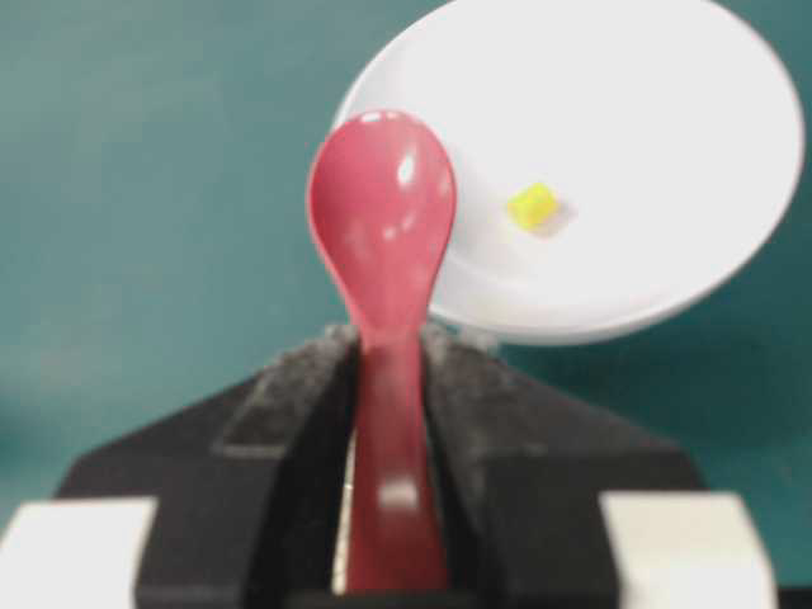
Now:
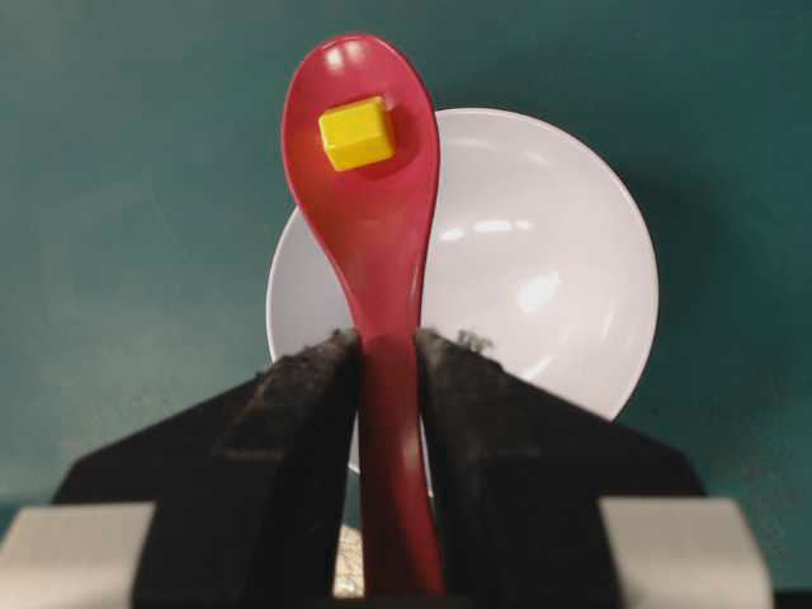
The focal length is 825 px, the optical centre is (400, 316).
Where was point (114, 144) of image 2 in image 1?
[188, 46]
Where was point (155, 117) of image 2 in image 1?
[236, 28]
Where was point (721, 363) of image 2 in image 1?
out of view
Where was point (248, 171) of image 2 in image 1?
[324, 80]
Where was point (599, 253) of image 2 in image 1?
[718, 139]
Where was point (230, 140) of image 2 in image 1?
[311, 52]
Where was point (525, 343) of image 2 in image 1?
[617, 242]
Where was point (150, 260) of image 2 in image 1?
[199, 148]
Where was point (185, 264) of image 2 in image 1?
[237, 154]
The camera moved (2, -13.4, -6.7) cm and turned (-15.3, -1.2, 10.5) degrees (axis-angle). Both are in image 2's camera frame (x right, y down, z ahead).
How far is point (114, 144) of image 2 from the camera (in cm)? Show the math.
In image 1: (188, 46)
Lens distortion: small
Without the rotation = (188, 46) rotated by (15.3, 1.2, -10.5) degrees = (107, -174)
Disparity in y = -174 - 144 = -318 px
Pixels from centre = -174 - 316 = -490 px
Depth = (focal length * move down - pixels from centre * move ahead) / disparity = (825 * (-13.4) - (-490) * (-6.7)) / (-318) = (-11055 - 3283) / (-318) = -14338 / (-318) = 45.1 cm
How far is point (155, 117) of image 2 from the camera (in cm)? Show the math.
In image 1: (236, 28)
Lens distortion: small
Without the rotation = (236, 28) rotated by (15.3, 1.2, -10.5) degrees = (154, -208)
Disparity in y = -208 - 117 = -325 px
Pixels from centre = -208 - 316 = -524 px
Depth = (focal length * move down - pixels from centre * move ahead) / disparity = (825 * (-13.4) - (-524) * (-6.7)) / (-325) = (-11055 - 3510.8) / (-325) = -14565.8 / (-325) = 44.8 cm
